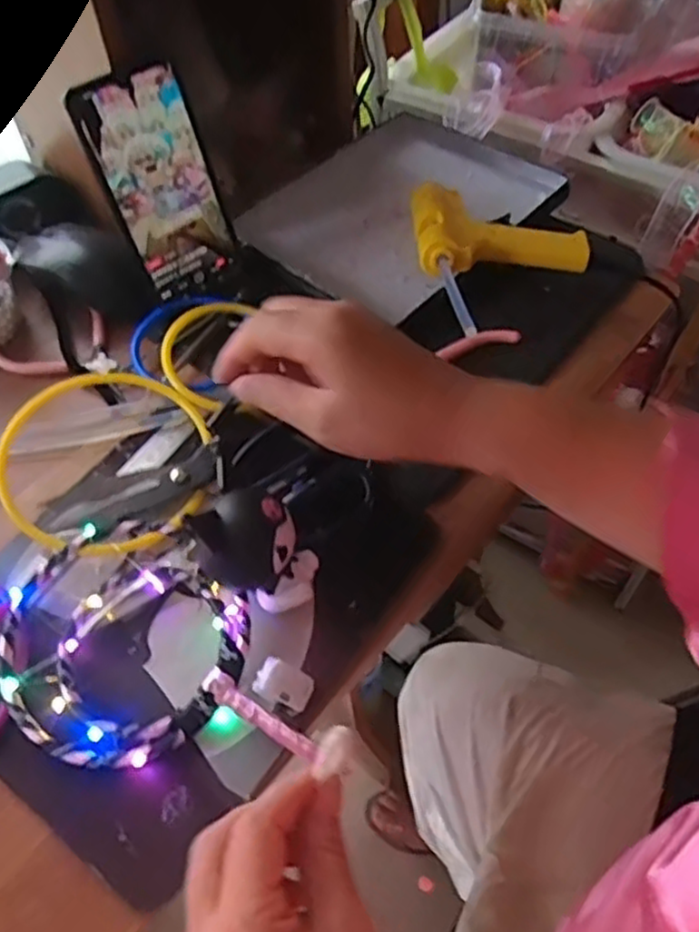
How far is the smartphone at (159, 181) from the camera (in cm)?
49.6
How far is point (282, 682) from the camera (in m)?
0.353
